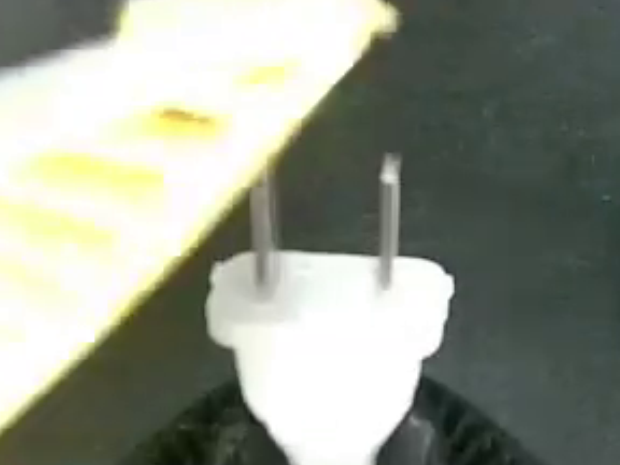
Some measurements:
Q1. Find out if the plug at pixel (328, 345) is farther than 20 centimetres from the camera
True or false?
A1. false

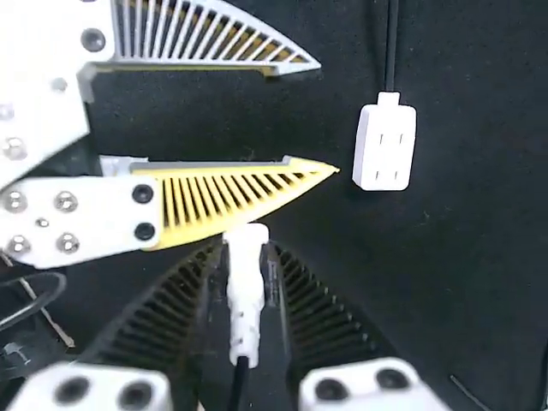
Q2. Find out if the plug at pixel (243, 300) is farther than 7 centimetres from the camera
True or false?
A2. true

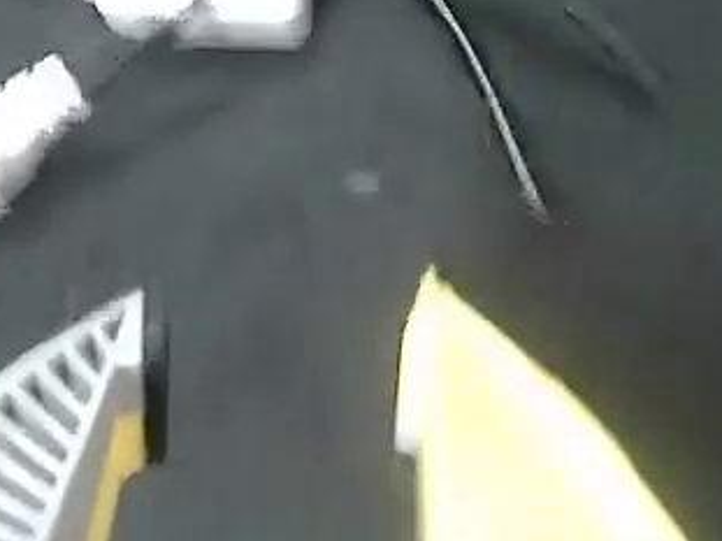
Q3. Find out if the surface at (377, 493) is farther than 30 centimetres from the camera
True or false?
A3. false

